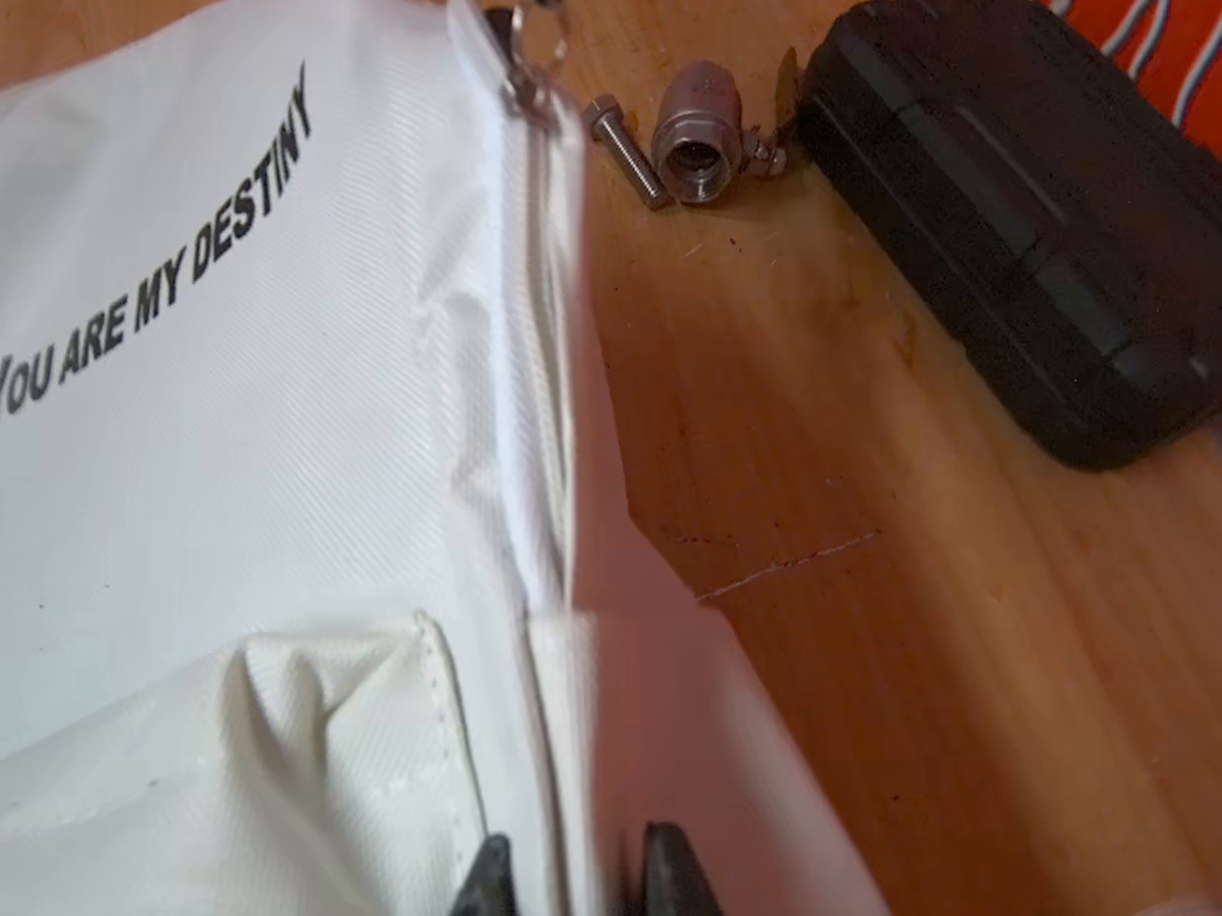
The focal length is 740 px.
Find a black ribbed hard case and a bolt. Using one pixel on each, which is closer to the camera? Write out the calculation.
Black ribbed hard case: at (1058, 232), depth: about 31.6 cm
Bolt: at (624, 149), depth: about 39.1 cm
Comparison: 31.6 < 39.1
Closer to the camera: black ribbed hard case
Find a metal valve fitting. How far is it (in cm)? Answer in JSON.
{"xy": [697, 139], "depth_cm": 36.0}
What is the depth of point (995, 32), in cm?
38.3
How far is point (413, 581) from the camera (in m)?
0.124
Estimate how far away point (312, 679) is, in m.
0.124
